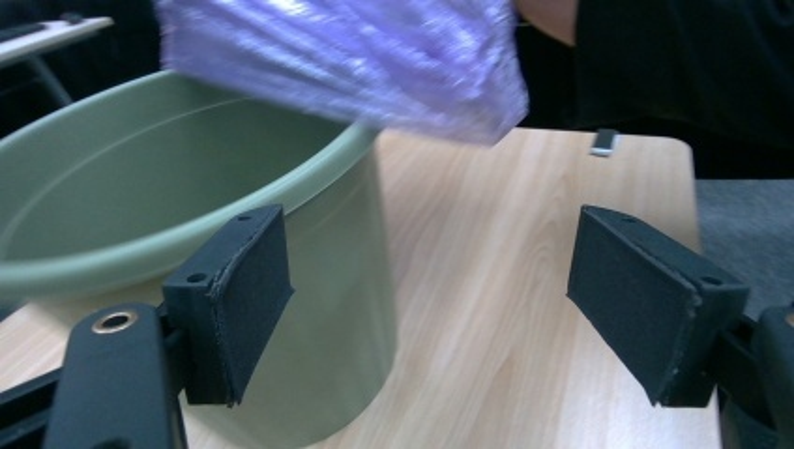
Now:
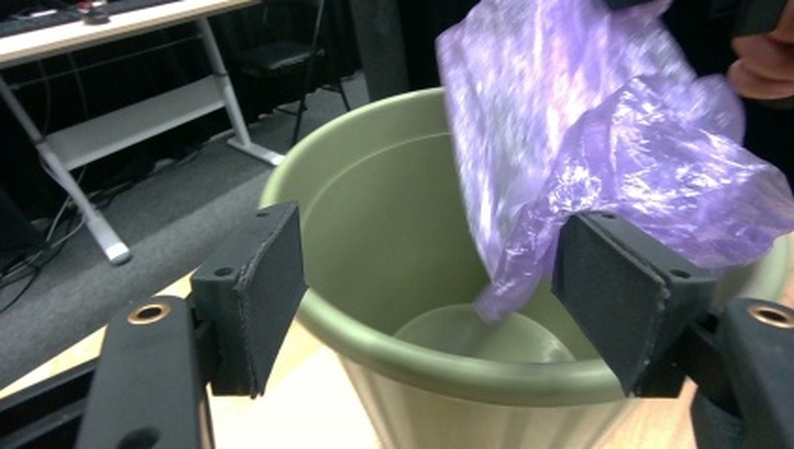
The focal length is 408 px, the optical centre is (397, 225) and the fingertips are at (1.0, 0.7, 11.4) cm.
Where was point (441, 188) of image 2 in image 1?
[219, 161]
